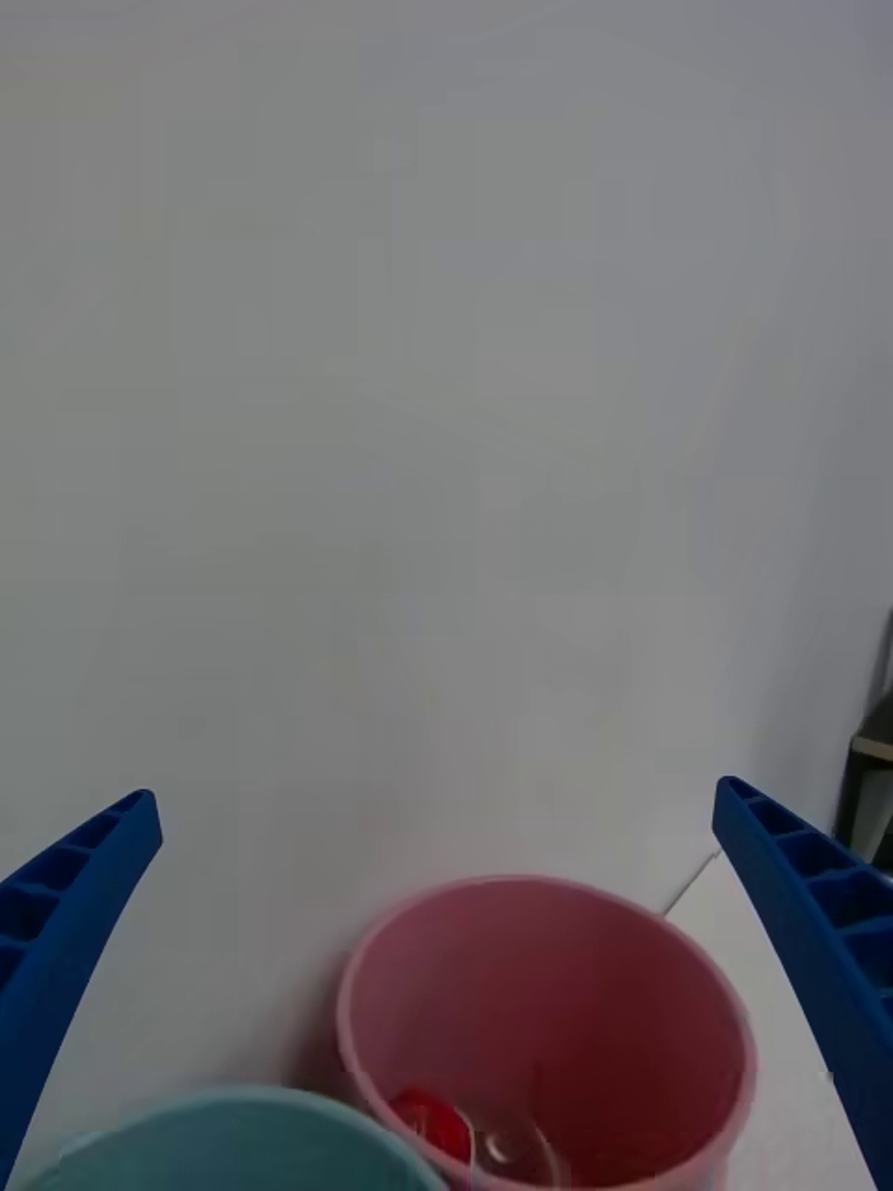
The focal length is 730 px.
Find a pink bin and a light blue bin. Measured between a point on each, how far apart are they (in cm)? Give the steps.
Pink bin: pixel (627, 1048), depth ≈ 35.5 cm
Light blue bin: pixel (224, 1139), depth ≈ 24.4 cm
Gap across the image ≈ 16.8 cm
Depth gap = 35.5 − 24.4 = 11.1 cm
Straight-line distance = √(gap across the image² + depth gap²) = √(16.8² + 11.1²) = 20.1 cm
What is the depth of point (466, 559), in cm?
35.1
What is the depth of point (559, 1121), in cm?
37.6
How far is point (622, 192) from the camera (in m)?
0.39
